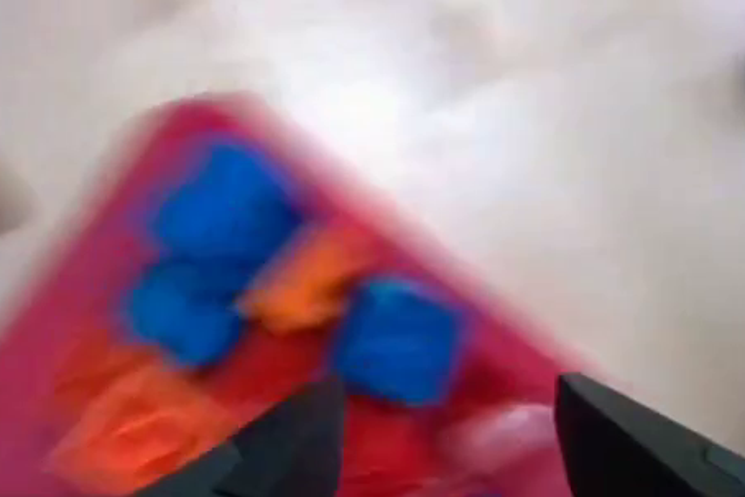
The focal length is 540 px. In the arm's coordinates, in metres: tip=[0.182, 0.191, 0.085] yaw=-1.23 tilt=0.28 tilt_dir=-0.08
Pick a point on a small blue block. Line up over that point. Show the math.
Small blue block: at (402, 329)
Where the gripper would land: (420, 348)
Error right in the picture ≈ -0.006 m
Error up in the picture ≈ 0.005 m
Picture right, in the arm's axes = (cos(yaw), sin(yaw)) = (cos(-1.23), sin(-1.23)) = (0.334, -0.942)
Picture up, in the arm's axes = (-sin(yaw), cos(yaw)) = (0.942, 0.334)
Move = error right · picture right + error up · picture up = -0.006 · (0.334, -0.942) + 0.005 · (0.942, 0.334) = (0.003, 0.007) m
Goal = tip + move = (0.182, 0.191) + (0.003, 0.007) = (0.185, 0.198) m
Length of the move = √(0.003² + 0.007²) = 0.008 m
Lined up already (within 0.02 m)? 0.008 < 0.02, so yes
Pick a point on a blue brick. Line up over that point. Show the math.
Blue brick: at (229, 216)
Where the gripper would land: (420, 348)
Error right in the picture ≈ -0.051 m
Error up in the picture ≈ 0.036 m
Picture right, in the arm's axes = (cos(yaw), sin(yaw)) = (cos(-1.23), sin(-1.23)) = (0.334, -0.942)
Picture up, in the arm's axes = (-sin(yaw), cos(yaw)) = (0.942, 0.334)
Move = error right · picture right + error up · picture up = -0.051 · (0.334, -0.942) + 0.036 · (0.942, 0.334) = (0.017, 0.060) m
Goal = tip + move = (0.182, 0.191) + (0.017, 0.060) = (0.199, 0.251) m
Length of the move = √(0.017² + 0.060²) = 0.062 m
Lined up already (within 0.02 m)? 0.062 ≥ 0.02, so no
